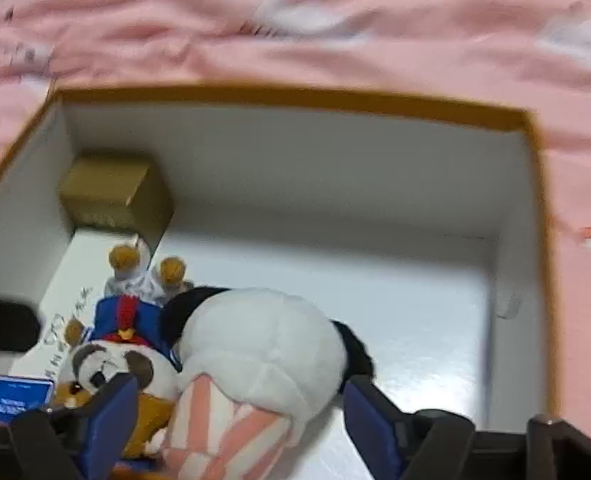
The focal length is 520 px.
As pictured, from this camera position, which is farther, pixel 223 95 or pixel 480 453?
pixel 223 95

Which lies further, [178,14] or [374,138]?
[178,14]

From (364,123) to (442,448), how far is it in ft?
0.776

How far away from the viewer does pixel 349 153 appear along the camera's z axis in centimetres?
31.6

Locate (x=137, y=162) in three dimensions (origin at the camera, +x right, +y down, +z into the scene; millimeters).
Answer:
(-105, -53, 343)

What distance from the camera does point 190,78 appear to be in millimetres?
493

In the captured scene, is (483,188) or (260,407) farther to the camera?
(483,188)

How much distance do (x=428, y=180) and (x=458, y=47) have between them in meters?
0.233

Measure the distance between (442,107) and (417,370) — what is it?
14.7cm

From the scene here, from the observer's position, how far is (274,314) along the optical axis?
10.07 inches

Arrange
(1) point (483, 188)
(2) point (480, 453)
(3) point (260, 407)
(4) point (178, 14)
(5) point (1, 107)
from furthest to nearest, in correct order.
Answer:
(4) point (178, 14), (5) point (1, 107), (1) point (483, 188), (3) point (260, 407), (2) point (480, 453)

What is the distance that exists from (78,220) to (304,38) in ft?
1.001

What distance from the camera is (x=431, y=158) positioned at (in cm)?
30.3

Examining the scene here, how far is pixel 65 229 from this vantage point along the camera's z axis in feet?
1.141

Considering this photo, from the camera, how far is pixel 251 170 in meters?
0.346

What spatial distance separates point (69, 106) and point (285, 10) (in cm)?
27.7

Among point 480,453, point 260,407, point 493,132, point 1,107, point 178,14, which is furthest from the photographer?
point 178,14

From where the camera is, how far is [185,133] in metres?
0.329

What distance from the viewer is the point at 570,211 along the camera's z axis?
14.62 inches

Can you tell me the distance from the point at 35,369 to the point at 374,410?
24.5 centimetres

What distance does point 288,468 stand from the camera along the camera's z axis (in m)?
0.262

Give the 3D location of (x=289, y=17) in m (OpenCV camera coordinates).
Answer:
(-0.003, -0.230, 0.516)

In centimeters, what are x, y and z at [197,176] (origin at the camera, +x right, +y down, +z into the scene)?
(-6.7, -4.4, 35.9)
